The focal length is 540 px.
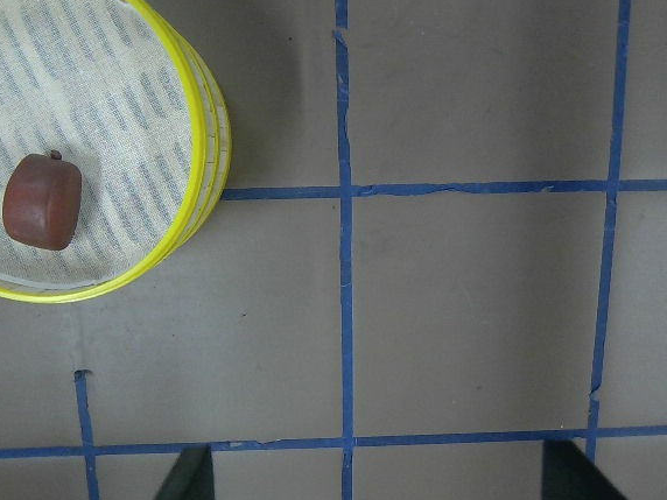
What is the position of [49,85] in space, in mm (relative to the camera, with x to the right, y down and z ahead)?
(-195, -113, 372)

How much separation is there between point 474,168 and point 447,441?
0.262m

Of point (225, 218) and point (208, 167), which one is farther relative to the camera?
point (225, 218)

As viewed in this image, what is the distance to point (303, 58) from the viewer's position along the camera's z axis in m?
0.452

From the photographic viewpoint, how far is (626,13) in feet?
1.481

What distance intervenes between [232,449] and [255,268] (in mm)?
180

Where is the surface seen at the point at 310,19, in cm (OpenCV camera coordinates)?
(-1.9, -19.0, 44.7)

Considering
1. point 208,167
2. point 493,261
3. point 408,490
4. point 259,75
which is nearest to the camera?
point 208,167

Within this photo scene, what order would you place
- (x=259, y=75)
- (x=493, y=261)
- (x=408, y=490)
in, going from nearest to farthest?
(x=259, y=75) < (x=493, y=261) < (x=408, y=490)

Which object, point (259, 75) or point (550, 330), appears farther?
point (550, 330)

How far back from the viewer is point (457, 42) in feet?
1.485

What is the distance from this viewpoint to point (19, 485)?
517 millimetres

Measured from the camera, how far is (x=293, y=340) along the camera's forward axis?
498 millimetres

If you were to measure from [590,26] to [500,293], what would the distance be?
0.789 ft

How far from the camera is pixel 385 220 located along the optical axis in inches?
18.87

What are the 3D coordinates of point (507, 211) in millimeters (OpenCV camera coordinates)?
(156, -34, 480)

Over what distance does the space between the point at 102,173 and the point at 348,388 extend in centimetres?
28.5

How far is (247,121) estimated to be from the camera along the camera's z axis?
18.14 inches

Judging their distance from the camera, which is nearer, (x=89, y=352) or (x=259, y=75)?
(x=259, y=75)

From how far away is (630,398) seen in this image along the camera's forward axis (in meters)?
0.516

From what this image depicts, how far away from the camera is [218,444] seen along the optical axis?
0.515 m

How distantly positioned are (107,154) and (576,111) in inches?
15.05

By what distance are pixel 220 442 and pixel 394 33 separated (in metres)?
0.403
